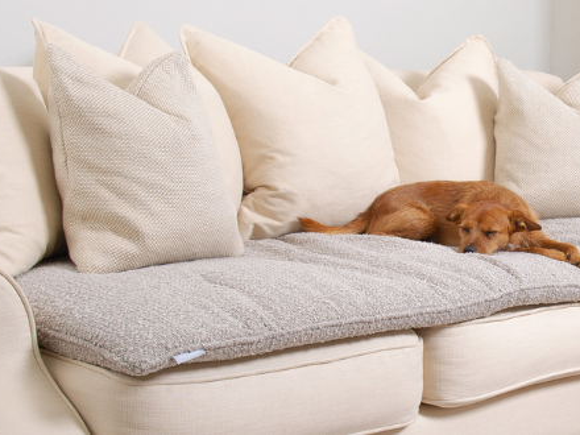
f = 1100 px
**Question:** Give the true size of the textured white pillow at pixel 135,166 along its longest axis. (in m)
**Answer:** 0.58

